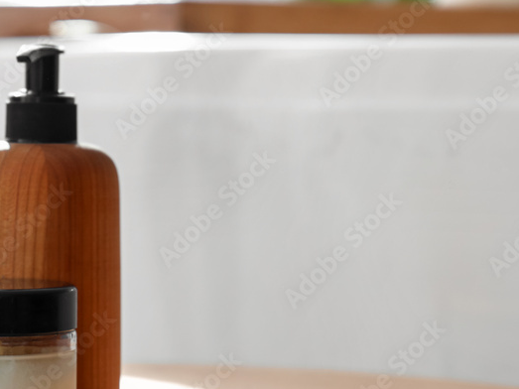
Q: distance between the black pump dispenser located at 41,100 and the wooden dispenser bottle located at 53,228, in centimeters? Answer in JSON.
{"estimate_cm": 6.0}
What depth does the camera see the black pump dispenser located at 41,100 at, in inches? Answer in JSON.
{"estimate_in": 31.0}
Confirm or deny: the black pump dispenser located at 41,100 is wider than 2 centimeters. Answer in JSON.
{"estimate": true}
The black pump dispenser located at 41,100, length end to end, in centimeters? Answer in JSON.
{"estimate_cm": 4.6}
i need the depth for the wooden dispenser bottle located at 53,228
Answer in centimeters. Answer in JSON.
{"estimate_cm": 78.1}
